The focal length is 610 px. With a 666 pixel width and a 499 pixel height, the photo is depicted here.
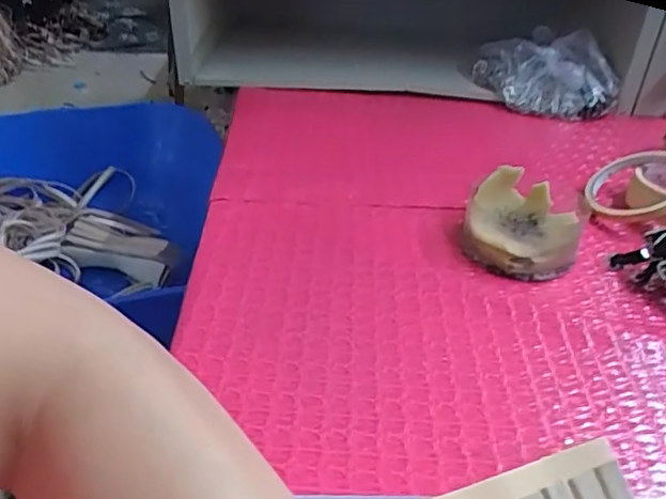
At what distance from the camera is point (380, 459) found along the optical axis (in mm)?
342

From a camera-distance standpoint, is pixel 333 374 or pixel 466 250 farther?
pixel 466 250

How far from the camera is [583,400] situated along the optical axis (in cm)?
38.9

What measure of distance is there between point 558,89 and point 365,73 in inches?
15.66

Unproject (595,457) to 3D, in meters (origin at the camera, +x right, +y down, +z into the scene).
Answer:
(0.114, 0.091, 0.268)

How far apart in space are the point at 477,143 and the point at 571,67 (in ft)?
0.507

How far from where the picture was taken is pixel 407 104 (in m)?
0.798

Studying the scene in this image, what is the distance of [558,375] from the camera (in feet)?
1.326

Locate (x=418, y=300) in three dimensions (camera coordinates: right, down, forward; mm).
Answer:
(64, 39, 462)

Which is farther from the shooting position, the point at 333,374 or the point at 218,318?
the point at 218,318

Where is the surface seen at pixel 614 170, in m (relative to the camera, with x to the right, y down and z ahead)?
(0.273, -0.077, 0.605)

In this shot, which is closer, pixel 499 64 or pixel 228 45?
pixel 499 64

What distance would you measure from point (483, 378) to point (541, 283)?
12.3cm

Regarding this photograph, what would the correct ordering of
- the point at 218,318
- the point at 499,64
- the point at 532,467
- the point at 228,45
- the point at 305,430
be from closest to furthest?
1. the point at 532,467
2. the point at 305,430
3. the point at 218,318
4. the point at 499,64
5. the point at 228,45

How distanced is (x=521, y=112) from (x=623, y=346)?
44.6 centimetres

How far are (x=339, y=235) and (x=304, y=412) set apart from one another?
0.196m

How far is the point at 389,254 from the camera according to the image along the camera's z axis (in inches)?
19.90

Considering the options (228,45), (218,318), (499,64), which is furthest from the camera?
(228,45)

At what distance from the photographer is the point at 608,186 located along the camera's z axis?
617mm

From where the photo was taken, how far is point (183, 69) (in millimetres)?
810

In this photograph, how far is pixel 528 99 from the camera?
785mm

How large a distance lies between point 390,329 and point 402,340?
0.012 metres

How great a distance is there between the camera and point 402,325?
0.437 meters
